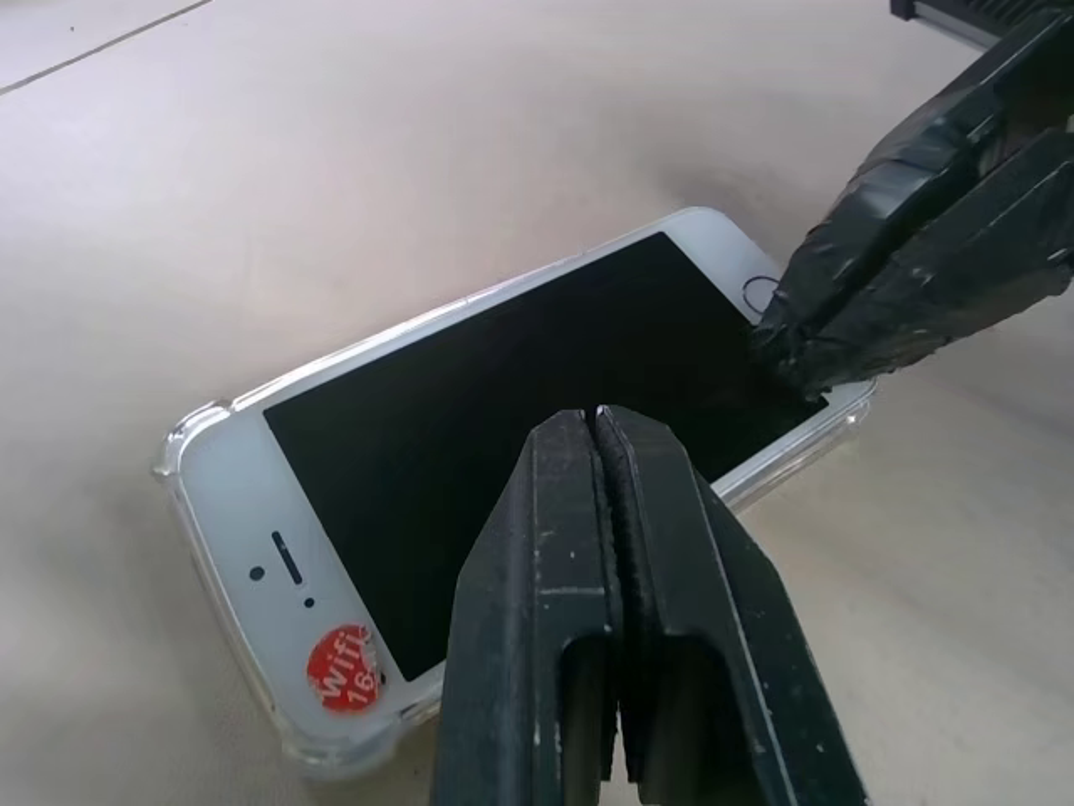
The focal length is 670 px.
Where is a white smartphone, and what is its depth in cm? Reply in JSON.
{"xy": [338, 491], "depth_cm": 10.7}
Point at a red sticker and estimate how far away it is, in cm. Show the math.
Pixel: (341, 670)
Endpoints: (343, 625), (343, 712)
Span in the image = 712 − 625 = 87 px
True span ≈ 1.2 cm
Distance = focal length × true span / span in the image = 670 × 1.2 / 87 = 9.2 cm
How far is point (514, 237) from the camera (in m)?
0.149
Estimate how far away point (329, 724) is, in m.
0.090
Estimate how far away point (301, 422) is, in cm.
11.3
